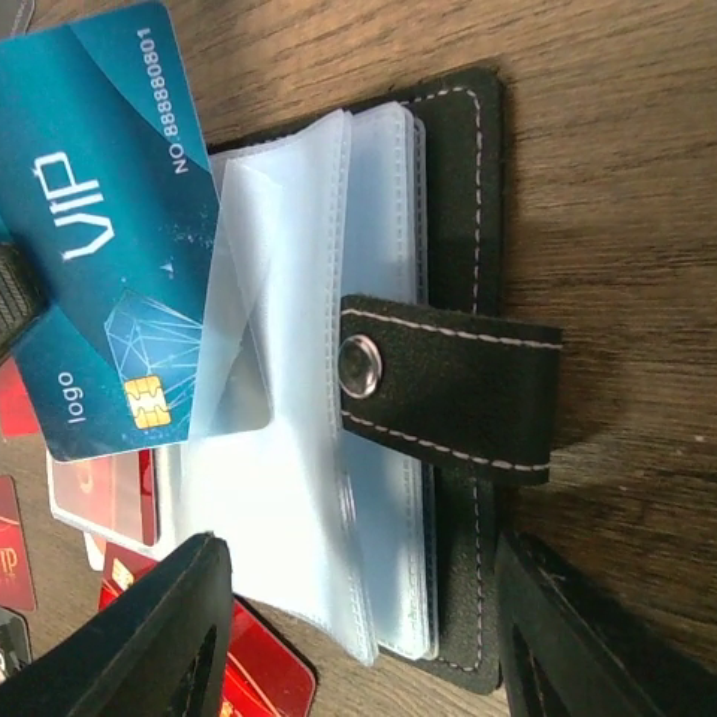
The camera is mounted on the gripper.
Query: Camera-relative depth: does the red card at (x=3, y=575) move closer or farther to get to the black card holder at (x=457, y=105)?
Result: closer
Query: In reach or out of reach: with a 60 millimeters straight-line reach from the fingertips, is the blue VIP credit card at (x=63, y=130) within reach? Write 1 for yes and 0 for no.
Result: 0
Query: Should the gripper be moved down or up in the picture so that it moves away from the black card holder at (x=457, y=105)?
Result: down
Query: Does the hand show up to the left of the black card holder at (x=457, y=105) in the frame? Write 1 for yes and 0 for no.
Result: 1
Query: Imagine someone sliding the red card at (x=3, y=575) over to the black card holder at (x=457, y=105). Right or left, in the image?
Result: right
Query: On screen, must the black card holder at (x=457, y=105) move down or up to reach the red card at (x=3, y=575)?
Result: down
